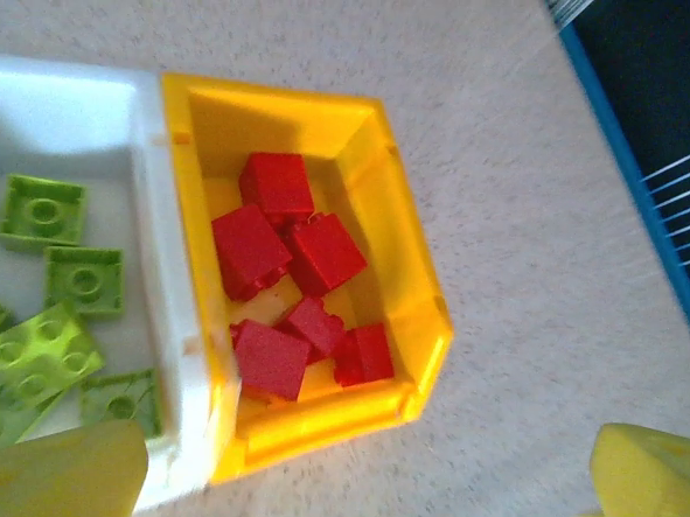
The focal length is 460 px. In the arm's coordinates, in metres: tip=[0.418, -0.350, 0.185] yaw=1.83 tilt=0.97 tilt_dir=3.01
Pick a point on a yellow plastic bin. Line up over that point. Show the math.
Yellow plastic bin: at (222, 121)
Going straight down, the gripper lands at: (228, 456)
Error right in the picture ≈ -0.026 m
Error up in the picture ≈ 0.156 m
Picture right, in the arm's axes = (cos(yaw), sin(yaw)) = (cos(1.83), sin(1.83)) = (-0.256, 0.967)
Picture up, in the arm's axes = (-sin(yaw), cos(yaw)) = (-0.967, -0.256)
Move = error right * picture right + error up * picture up = -0.026 * (-0.256, 0.967) + 0.156 * (-0.967, -0.256) = (-0.144, -0.065) m
New position = tip + move = (0.418, -0.350) + (-0.144, -0.065) = (0.274, -0.415) m
Distance to move = sqrt((-0.144)^2 + (-0.065)^2) = 0.158 m
Lined up already (within 0.02 m)? 0.158 >= 0.02, so no
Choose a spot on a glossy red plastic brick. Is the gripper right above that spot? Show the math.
Glossy red plastic brick: at (252, 256)
Going straight down, the gripper lands at: (228, 456)
Error right in the picture ≈ 0.004 m
Error up in the picture ≈ 0.099 m
Picture right, in the arm's axes = (cos(yaw), sin(yaw)) = (cos(1.83), sin(1.83)) = (-0.256, 0.967)
Picture up, in the arm's axes = (-sin(yaw), cos(yaw)) = (-0.967, -0.256)
Move = error right * picture right + error up * picture up = 0.004 * (-0.256, 0.967) + 0.099 * (-0.967, -0.256) = (-0.097, -0.021) m
New position = tip + move = (0.418, -0.350) + (-0.097, -0.021) = (0.321, -0.371) m
Distance to move = sqrt((-0.097)^2 + (-0.021)^2) = 0.099 m
Lined up (within 0.02 m)? 0.099 >= 0.02, so no
